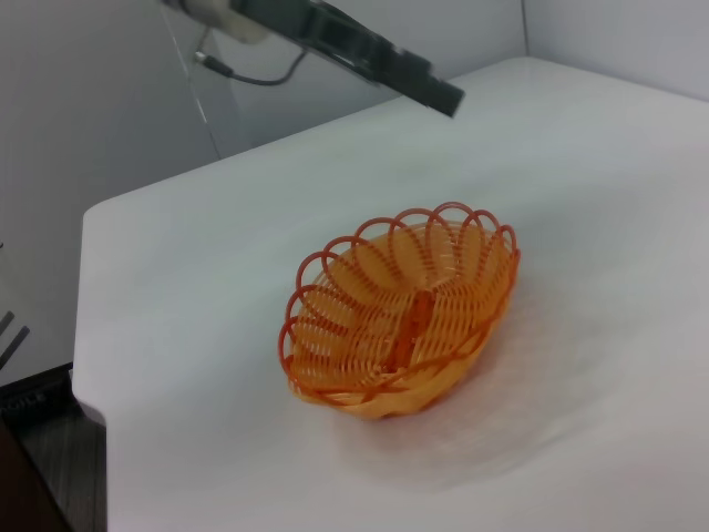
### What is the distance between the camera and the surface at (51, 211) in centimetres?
Around 123.4 cm

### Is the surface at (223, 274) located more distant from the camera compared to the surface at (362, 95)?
No

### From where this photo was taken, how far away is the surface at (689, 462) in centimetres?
Around 29.3 cm

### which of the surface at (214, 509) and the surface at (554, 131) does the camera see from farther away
The surface at (554, 131)

